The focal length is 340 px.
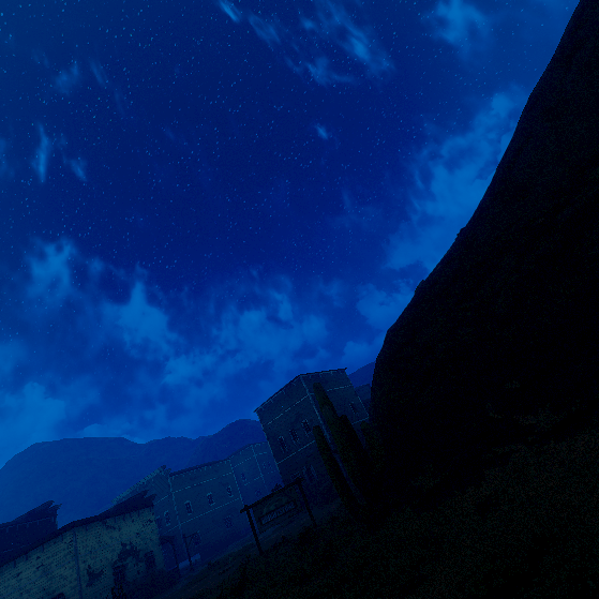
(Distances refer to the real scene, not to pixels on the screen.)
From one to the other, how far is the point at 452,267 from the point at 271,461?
71.6 meters

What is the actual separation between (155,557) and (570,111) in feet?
150

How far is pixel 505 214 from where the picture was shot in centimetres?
1229

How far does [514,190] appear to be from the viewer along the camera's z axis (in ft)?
41.0

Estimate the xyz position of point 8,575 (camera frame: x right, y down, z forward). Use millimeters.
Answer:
(-23206, 22037, 28472)

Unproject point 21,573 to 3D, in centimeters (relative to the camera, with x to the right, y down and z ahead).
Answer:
(-2193, 2170, 2823)

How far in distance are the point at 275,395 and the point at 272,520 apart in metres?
21.1

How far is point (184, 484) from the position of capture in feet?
166

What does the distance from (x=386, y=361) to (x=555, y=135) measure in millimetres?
10162

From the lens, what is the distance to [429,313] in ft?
42.5

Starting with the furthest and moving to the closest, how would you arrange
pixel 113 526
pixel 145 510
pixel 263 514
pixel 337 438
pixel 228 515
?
pixel 228 515 > pixel 145 510 > pixel 113 526 > pixel 263 514 > pixel 337 438

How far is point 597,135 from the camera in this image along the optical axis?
10.6 metres

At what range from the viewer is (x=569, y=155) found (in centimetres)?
1122

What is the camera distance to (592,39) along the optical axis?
11.3m

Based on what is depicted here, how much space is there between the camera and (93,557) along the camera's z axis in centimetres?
2880

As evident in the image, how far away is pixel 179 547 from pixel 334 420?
49056 millimetres

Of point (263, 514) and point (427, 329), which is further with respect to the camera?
point (263, 514)

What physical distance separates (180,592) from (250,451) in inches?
2060

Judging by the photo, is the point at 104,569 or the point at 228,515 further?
the point at 228,515

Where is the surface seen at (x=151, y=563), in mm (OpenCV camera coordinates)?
(-14665, 26252, 35254)

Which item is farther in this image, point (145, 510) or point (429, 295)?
point (145, 510)

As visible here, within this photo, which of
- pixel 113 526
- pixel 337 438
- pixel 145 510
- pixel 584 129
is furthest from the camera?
pixel 145 510

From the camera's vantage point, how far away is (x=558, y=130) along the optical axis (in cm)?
1182
